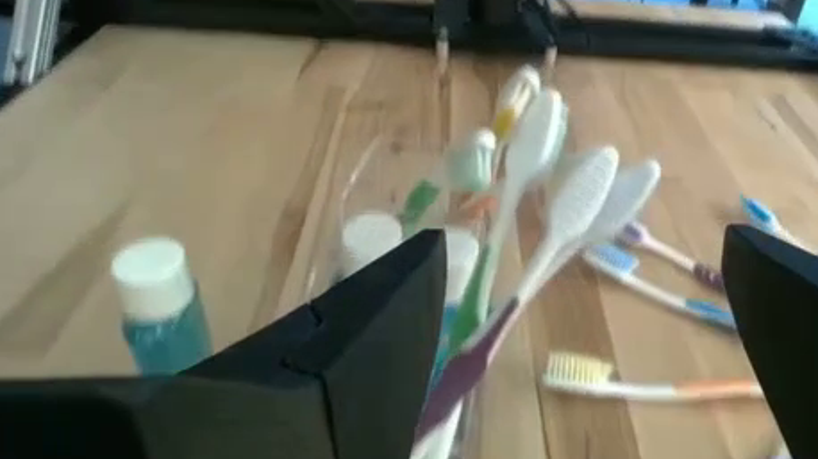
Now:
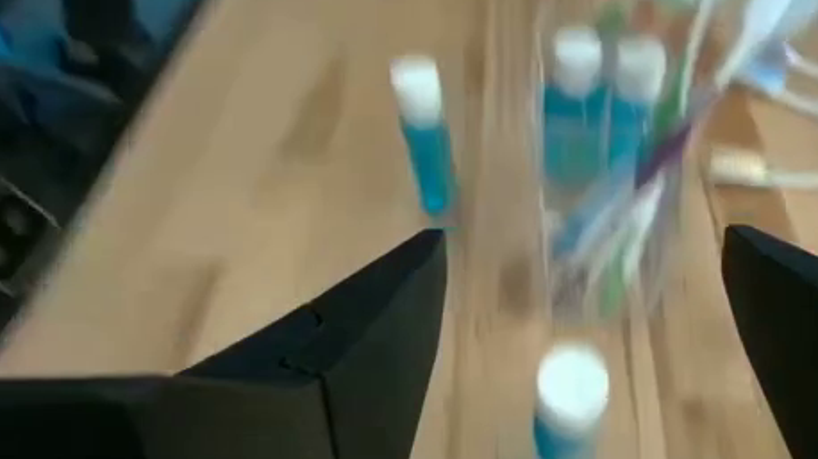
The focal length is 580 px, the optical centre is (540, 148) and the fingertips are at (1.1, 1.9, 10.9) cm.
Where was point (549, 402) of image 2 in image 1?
out of view
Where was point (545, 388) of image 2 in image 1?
out of view
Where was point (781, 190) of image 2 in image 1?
[627, 401]
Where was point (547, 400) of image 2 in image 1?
out of view
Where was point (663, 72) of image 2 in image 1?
[470, 272]
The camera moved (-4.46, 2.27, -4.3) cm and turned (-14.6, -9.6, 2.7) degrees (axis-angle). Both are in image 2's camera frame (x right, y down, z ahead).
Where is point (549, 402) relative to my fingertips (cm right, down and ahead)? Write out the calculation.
In image 1: out of view, so can't triangulate
Depth by eye ~ 17.1 cm
Right of the camera = (x - centre x) * depth / focal length = (549 - 540) * 17.1 / 580 = 0.3 cm
Down from the camera = (y - centre y) * depth / focal length = (402 - 148) * 17.1 / 580 = 7.5 cm
Offset = (right, down, depth) - fingertips = (0.3, 7.5, 17.1) - (1.1, 1.9, 10.9) = (-0.8, 5.6, 6.2) cm
If I closed now, would that point be between the fingertips? no
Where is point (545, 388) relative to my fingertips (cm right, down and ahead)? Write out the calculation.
In image 1: out of view, so can't triangulate
Depth by eye ~ 17.3 cm
Right of the camera = (x - centre x) * depth / focal length = (545 - 540) * 17.3 / 580 = 0.1 cm
Down from the camera = (y - centre y) * depth / focal length = (388 - 148) * 17.3 / 580 = 7.2 cm
Offset = (right, down, depth) - fingertips = (0.1, 7.2, 17.3) - (1.1, 1.9, 10.9) = (-1.0, 5.3, 6.4) cm
If I closed now, would that point be between the fingertips? no
